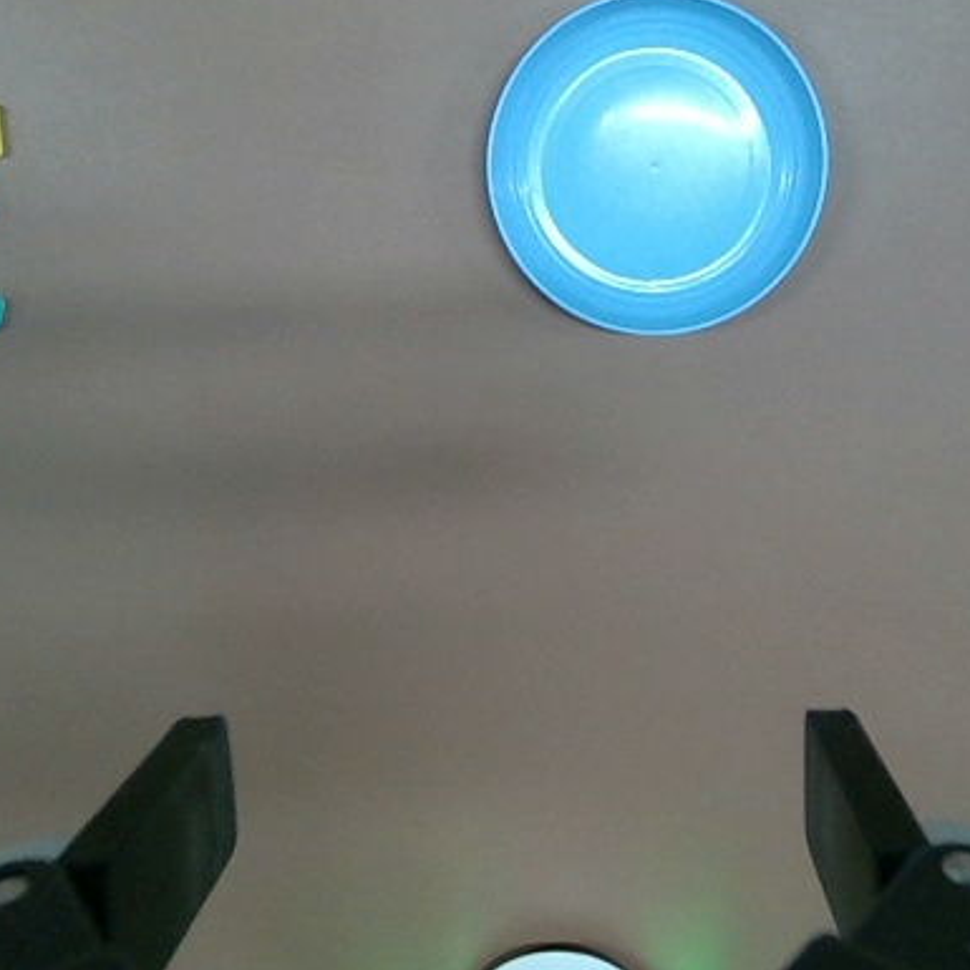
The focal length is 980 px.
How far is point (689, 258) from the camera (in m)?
0.593
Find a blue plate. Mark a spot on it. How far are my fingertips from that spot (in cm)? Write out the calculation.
Where the fingertips would meet: at (520, 726), depth ≈ 16.4 cm
Blue plate: at (656, 154), depth ≈ 58.0 cm
Forward = object depth − fingertip depth = 58.0 − 16.4 = 41.6 cm
Right of the fingertips ≈ 5.3 cm
Down from the fingertips ≈ -18.9 cm
Straight-line distance = √(forward² + right² + down²) = √(41.6² + 5.3² + (-18.9)²) = 46.0 cm
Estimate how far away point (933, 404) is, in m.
0.619
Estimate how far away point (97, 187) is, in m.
0.591
